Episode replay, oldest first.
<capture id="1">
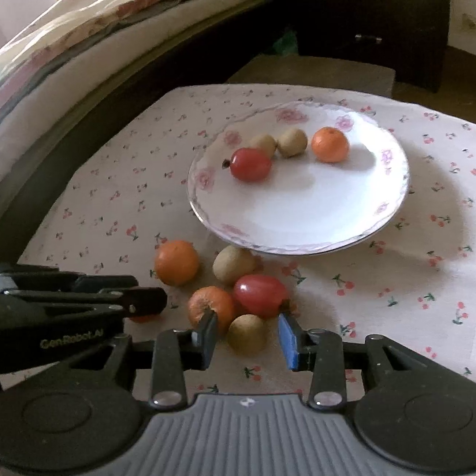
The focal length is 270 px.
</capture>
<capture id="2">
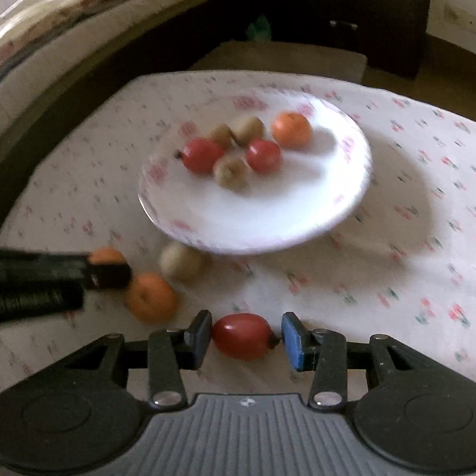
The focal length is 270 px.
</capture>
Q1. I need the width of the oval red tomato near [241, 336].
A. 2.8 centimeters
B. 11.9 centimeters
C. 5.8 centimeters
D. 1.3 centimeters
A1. A. 2.8 centimeters

